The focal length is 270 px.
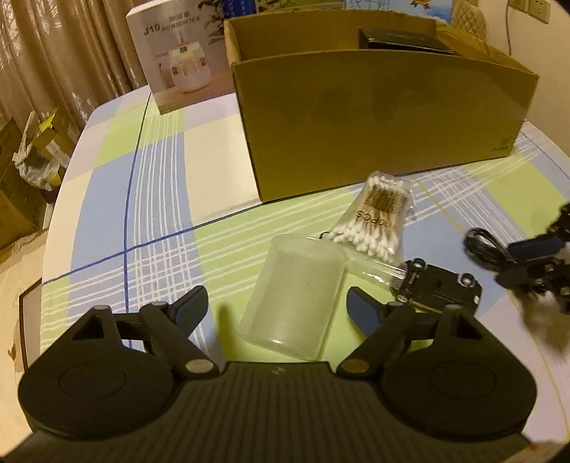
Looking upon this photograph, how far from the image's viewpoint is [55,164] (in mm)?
662

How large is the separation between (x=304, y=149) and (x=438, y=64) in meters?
0.128

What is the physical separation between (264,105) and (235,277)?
0.407ft

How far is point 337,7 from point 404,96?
35.7 centimetres

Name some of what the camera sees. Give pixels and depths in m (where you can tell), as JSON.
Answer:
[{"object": "white product box", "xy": [177, 60], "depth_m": 0.312}, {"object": "floor", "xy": [13, 297]}, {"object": "black toy car", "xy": [438, 285], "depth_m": 0.151}, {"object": "open cardboard box", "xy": [377, 118], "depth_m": 0.180}, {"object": "frosted plastic cup", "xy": [299, 295]}]

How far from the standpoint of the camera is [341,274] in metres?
0.183

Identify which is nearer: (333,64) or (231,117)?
(333,64)

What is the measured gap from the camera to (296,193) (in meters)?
0.234

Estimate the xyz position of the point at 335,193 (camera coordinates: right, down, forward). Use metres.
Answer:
(0.052, -0.029, 0.235)

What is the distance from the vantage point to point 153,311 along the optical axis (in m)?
0.091

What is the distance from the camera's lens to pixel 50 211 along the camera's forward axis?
766 millimetres

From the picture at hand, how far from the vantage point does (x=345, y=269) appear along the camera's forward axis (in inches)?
7.43

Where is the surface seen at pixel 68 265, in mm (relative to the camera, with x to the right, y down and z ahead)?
(-221, 42, 214)

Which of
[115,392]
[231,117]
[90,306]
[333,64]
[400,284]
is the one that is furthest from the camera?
[231,117]

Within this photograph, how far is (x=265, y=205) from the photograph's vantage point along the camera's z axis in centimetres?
23.5

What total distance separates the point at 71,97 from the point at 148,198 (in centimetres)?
135.6

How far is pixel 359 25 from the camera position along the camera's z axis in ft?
0.928

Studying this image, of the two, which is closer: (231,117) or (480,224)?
(480,224)
